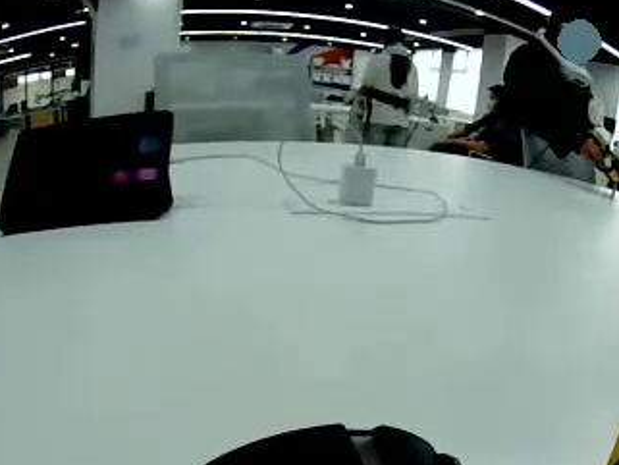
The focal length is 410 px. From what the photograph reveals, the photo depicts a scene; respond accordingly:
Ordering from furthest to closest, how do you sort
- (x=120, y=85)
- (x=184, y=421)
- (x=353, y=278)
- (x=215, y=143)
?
(x=120, y=85), (x=215, y=143), (x=353, y=278), (x=184, y=421)

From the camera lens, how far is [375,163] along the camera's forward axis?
897mm

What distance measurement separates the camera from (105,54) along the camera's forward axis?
3.926m

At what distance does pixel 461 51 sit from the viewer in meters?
5.751

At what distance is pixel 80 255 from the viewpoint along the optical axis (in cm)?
35.8

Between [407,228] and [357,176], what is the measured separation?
0.096 meters

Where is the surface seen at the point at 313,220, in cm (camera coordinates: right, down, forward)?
(0.4, -1.4, 47.4)

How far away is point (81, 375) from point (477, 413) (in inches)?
9.01

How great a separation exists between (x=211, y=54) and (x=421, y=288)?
1010 mm

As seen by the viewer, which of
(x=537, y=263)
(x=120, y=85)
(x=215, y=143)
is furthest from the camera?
(x=120, y=85)

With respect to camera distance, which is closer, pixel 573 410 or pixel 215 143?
pixel 573 410

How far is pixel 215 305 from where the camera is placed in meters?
0.284

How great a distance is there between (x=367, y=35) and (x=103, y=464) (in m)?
6.680

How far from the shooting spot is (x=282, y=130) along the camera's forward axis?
120.0 centimetres

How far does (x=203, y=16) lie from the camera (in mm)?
5728

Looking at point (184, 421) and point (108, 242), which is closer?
point (184, 421)

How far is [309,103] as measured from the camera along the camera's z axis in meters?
1.221

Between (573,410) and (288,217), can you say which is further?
(288,217)

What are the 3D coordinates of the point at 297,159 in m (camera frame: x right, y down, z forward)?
(-0.025, -0.154, 0.849)

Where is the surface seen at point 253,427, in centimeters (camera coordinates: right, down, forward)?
(-2.8, 9.1, 17.7)

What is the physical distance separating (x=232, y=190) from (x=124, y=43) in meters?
4.491

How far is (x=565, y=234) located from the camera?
56.1cm

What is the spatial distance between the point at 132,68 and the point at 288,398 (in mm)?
4867
